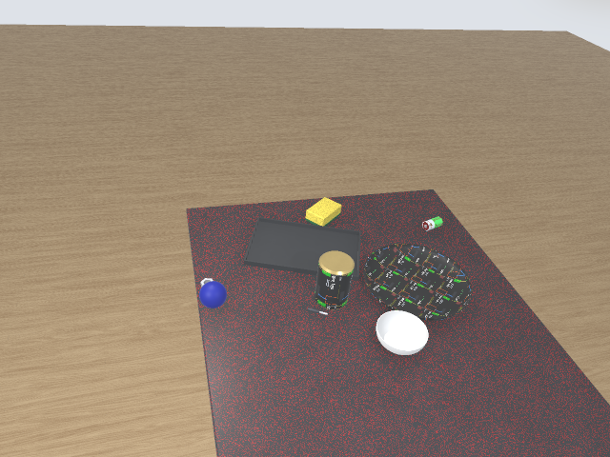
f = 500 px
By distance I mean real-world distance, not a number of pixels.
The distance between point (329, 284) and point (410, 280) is 24 centimetres.
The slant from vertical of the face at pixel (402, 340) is 90°.
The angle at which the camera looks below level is 37°.
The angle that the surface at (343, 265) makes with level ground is 0°.
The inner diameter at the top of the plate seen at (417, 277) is 24 centimetres.
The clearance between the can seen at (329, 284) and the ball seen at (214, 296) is 19 centimetres.
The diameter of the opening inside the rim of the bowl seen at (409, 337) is 10 centimetres.
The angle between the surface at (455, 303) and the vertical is 69°.
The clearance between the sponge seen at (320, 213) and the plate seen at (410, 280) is 16 centimetres.
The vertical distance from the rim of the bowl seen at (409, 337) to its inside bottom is 4 centimetres.
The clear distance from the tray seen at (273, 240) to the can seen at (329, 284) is 3 centimetres.
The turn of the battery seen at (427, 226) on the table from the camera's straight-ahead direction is 54°.
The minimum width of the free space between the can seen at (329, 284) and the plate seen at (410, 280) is 4 centimetres.
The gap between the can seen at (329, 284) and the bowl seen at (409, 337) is 9 centimetres.
